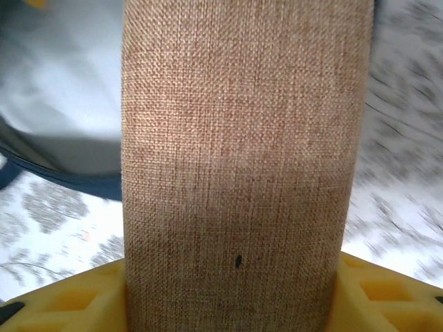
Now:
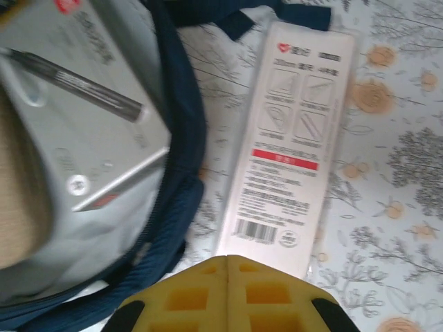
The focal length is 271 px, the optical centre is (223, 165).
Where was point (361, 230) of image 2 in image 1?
out of view
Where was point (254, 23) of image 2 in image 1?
out of view
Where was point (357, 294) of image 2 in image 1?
out of view
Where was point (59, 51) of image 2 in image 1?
out of view
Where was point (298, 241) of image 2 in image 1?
out of view
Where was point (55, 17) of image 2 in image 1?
out of view
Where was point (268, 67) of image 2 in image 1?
out of view
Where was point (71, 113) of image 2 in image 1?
out of view
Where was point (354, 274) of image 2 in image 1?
out of view
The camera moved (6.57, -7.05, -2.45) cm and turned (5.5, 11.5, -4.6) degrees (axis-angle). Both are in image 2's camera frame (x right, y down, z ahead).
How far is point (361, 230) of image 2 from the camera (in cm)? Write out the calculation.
Match in image 1: out of view, so can't triangulate
Depth ≈ 22.4 cm
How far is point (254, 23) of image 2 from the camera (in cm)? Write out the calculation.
Match in image 1: out of view, so can't triangulate
Depth ≈ 24.5 cm
